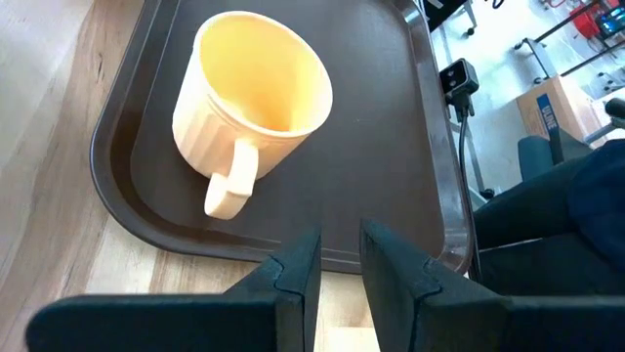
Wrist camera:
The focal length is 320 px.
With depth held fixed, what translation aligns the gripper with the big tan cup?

5.4 cm to the left and 2.8 cm up

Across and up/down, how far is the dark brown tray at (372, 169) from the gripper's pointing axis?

5.0 cm to the right and 4.9 cm down

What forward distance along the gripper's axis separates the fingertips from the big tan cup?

around 13.9 cm

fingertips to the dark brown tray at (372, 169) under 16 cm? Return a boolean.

false

